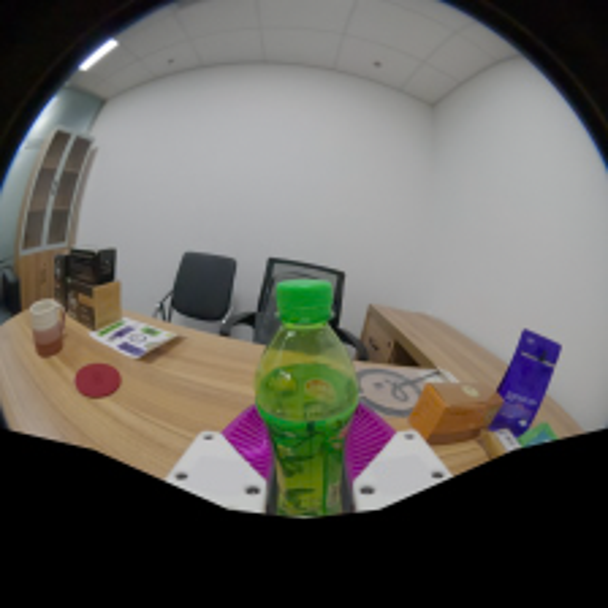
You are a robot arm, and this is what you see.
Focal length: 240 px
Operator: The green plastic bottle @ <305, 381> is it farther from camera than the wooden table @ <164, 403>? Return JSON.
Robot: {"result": false}
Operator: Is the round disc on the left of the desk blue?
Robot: No, it's dark red.
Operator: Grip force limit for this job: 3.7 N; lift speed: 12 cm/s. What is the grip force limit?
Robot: The grip force limit is 3.7 N.
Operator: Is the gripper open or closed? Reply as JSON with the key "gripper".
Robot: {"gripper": "open"}
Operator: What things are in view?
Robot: Bottle, desk, chairs, mug, red disc, boxes, purple pouch, papers, cabinet.
